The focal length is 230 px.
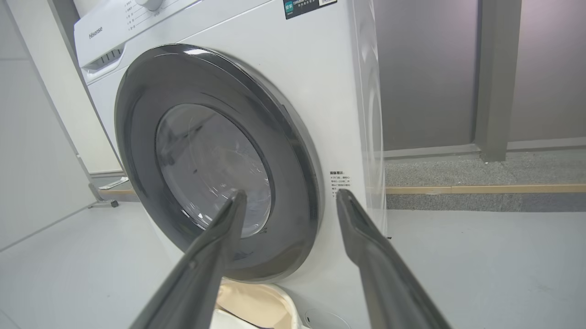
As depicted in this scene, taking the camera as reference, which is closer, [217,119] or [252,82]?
[252,82]

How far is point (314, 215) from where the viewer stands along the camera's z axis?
353mm

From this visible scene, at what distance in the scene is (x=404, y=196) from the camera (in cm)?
99.6

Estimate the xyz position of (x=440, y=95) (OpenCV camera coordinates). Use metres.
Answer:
(0.697, -0.317, 1.034)

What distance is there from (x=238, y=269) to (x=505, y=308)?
0.674 metres

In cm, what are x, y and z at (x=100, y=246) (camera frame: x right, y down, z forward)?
(-115.6, 51.0, 133.7)

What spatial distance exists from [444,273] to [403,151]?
674 mm

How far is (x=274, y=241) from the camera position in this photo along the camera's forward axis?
42.9cm

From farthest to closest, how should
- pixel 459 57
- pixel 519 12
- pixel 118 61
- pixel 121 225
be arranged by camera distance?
1. pixel 121 225
2. pixel 459 57
3. pixel 519 12
4. pixel 118 61

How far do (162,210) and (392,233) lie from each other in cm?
80.8

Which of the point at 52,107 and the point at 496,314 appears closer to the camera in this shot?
the point at 496,314

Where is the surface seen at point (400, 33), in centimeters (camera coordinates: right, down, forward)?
(49.4, -58.5, 99.4)

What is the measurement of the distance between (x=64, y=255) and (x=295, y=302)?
163.1cm

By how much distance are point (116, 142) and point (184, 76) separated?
0.287 meters

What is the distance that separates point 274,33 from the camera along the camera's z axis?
1.022 feet

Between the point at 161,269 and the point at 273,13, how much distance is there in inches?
45.09

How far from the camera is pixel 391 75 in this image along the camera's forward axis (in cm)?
107.6

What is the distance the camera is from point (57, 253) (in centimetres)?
135.9

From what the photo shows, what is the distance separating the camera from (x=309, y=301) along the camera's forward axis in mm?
504

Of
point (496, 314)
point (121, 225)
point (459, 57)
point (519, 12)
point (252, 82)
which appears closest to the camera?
point (252, 82)

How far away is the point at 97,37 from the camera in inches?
15.89

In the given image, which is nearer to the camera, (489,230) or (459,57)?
(489,230)

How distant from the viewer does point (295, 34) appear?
30.3cm
